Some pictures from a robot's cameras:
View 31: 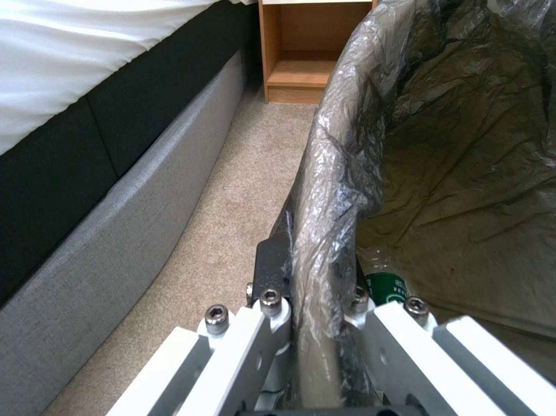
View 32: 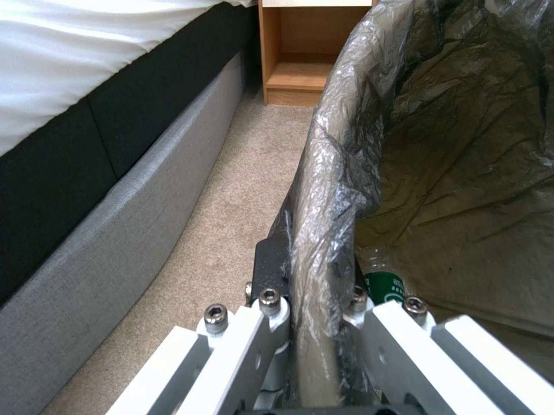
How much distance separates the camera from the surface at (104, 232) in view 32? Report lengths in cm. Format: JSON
{"result_cm": 44.6}
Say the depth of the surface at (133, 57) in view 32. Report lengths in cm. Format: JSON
{"result_cm": 48.8}
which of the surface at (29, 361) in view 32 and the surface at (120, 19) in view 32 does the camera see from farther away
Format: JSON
{"result": "surface at (120, 19) in view 32"}
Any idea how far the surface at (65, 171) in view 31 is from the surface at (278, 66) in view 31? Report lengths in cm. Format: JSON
{"result_cm": 86.3}
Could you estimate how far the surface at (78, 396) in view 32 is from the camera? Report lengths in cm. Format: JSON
{"result_cm": 44.1}
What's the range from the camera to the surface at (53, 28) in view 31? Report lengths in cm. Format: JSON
{"result_cm": 33.8}
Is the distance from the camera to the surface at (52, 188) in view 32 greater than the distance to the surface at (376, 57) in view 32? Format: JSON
{"result": true}
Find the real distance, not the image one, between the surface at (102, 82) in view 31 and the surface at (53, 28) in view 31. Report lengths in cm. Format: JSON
{"result_cm": 10.5}
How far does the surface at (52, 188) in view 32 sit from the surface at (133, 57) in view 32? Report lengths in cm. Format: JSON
{"result_cm": 21.5}
